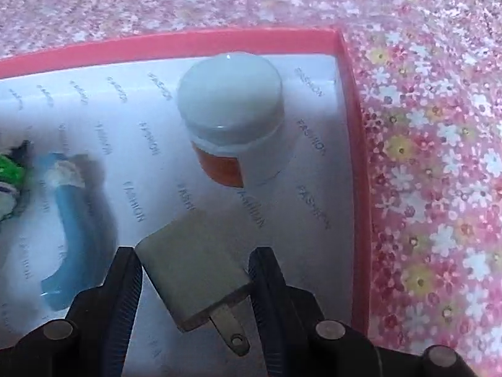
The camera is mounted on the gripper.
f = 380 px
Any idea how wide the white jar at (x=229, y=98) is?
3.6 cm

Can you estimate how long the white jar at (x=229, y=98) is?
5.6 cm

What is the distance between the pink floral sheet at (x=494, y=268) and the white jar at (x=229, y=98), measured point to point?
12.7 cm

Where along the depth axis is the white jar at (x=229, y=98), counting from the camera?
13.9 cm

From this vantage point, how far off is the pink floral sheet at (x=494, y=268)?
11.2 cm

